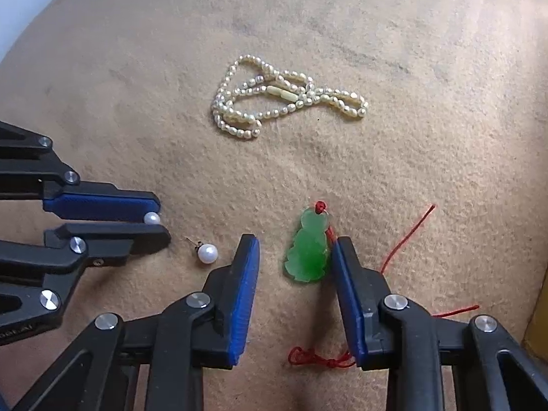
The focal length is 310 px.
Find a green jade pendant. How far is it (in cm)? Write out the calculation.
Location: (306, 260)
Opposite edges: (302, 281), (316, 212)
Size in pixels = √((316 − 302)² + (281 − 212)²) = 70 px
Actual size ≈ 3.0 cm
Depth = focal length × actual size / size in pixels = 310 × 3.0 / 70 = 13.3 cm
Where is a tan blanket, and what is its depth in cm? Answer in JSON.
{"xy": [447, 33], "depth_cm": 16.2}
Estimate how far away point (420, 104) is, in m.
0.143
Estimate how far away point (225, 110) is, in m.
0.155
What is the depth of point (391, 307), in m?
0.073
